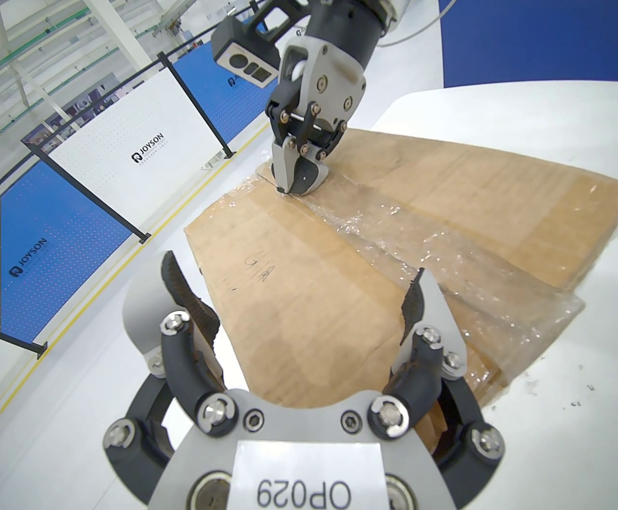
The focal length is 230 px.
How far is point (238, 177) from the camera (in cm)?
236.9
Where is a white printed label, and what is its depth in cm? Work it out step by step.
Position in the image: (301, 488)
Edge pixels: (231, 474), (386, 474)
Span in pixels = 386 − 231 = 155 px
Real span ≈ 3.5 cm
Distance from the camera = focal length × real span ÷ span in pixels = 230 × 3.5 ÷ 155 = 5.2 cm
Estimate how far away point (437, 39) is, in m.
2.627
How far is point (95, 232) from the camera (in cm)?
208.7
